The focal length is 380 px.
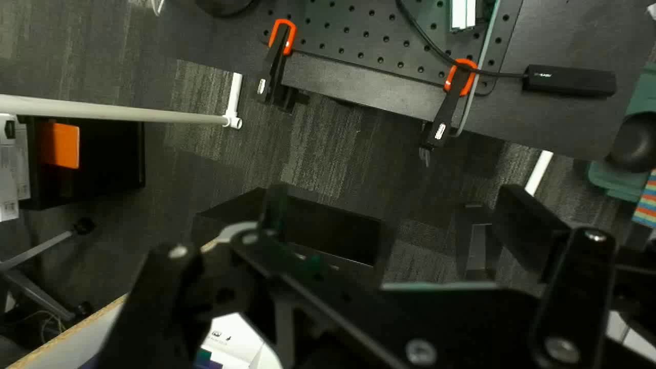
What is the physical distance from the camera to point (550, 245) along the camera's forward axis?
12.5 centimetres

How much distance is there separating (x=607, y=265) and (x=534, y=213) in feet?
0.127

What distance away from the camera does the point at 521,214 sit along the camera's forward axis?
0.460ft

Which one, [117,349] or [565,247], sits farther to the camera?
[565,247]

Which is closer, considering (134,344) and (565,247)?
(134,344)

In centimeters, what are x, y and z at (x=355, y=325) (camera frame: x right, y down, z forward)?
(0.5, 2.7, 7.4)

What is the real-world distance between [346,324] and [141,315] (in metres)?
0.044

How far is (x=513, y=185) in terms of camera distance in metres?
0.154

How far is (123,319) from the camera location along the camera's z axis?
0.080m

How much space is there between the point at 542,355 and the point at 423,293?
3.1cm

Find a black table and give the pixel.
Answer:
[353,76]

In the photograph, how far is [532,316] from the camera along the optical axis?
79 millimetres

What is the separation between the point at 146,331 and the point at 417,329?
0.054m

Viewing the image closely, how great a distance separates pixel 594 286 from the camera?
87mm

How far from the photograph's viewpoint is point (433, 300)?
3.56 inches

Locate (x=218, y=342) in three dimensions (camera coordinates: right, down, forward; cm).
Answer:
(-17.2, 24.3, 58.3)

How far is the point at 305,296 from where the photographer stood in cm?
8.6
